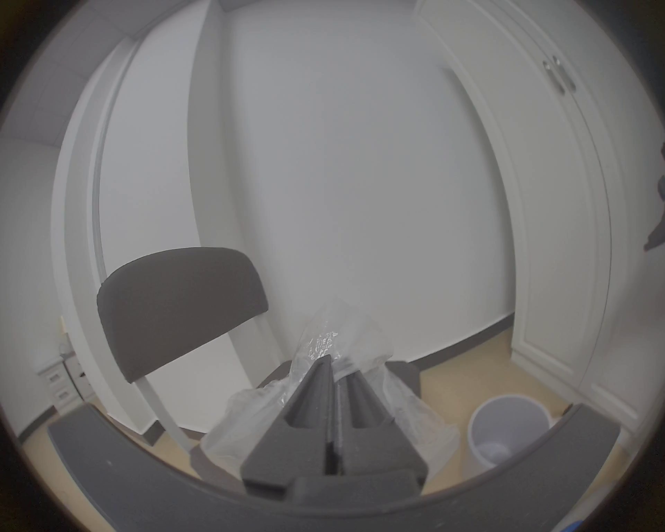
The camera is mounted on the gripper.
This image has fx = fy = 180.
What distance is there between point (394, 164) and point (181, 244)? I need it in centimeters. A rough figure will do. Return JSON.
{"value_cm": 83}
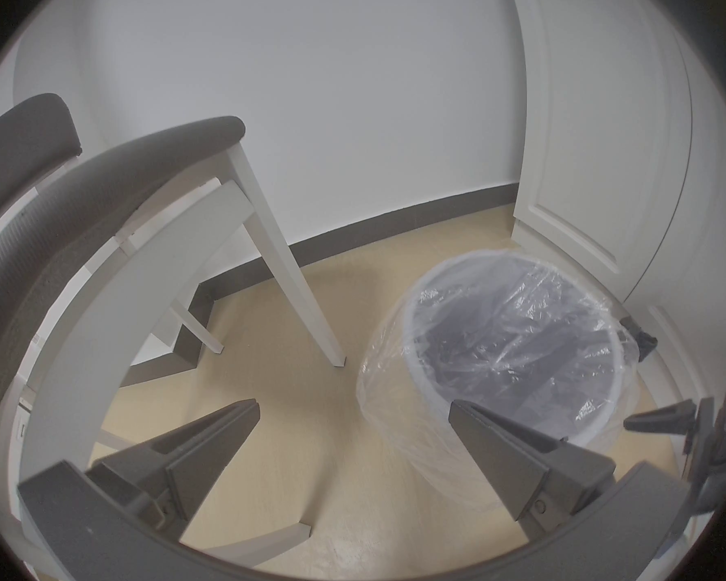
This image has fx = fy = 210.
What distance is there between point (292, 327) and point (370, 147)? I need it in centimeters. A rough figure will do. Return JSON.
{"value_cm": 54}
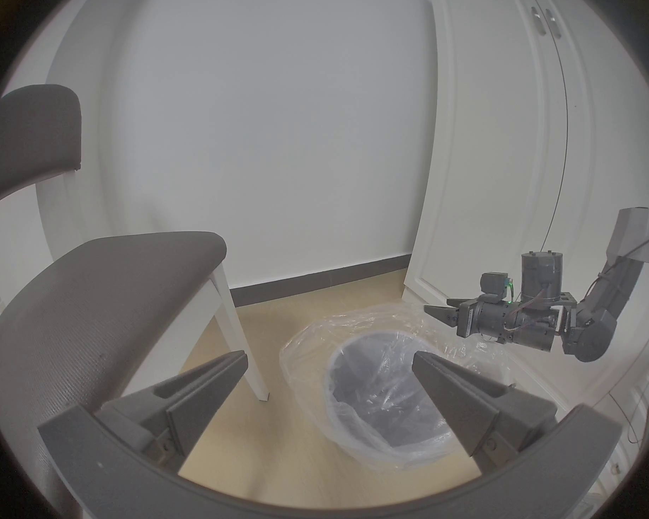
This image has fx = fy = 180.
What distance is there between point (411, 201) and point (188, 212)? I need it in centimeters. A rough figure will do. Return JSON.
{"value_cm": 93}
